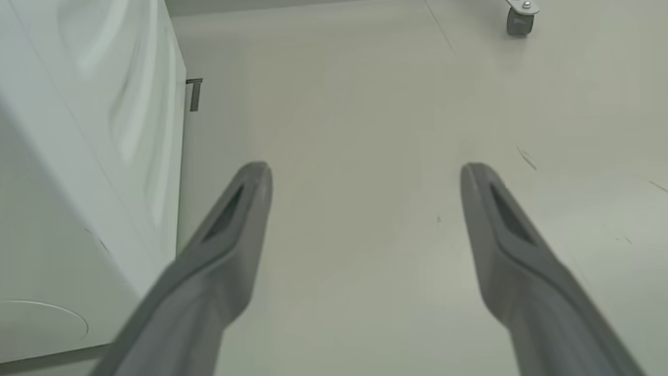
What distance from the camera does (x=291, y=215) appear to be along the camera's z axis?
57.1 cm

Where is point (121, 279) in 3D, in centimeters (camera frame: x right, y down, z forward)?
(-16.0, 6.8, 37.8)

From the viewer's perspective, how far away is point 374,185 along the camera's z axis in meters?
0.60

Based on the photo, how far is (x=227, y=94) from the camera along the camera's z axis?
0.72 metres

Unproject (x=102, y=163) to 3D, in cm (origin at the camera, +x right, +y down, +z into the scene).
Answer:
(-16.5, -1.8, 35.0)

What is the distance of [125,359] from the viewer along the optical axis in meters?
0.07

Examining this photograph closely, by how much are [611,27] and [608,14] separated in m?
0.04

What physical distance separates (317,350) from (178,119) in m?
0.34

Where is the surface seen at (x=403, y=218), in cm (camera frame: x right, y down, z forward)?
(8.0, 3.4, 56.6)

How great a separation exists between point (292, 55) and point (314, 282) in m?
0.40

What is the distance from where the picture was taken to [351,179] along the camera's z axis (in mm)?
606

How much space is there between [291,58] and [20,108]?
1.813ft

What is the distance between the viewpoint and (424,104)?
0.69m

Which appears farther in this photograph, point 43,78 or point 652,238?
point 652,238

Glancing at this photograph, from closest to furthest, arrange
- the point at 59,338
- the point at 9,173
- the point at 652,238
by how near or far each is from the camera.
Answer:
the point at 9,173
the point at 59,338
the point at 652,238

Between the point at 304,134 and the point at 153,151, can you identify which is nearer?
the point at 153,151

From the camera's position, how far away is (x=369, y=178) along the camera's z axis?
1.986 feet

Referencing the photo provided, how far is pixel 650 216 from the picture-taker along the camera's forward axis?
0.56m

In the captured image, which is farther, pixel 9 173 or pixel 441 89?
pixel 441 89

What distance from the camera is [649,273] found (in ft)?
1.68

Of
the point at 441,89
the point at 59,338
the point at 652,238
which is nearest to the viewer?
the point at 59,338

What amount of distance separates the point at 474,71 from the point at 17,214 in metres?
0.63

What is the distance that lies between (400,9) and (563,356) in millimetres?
870
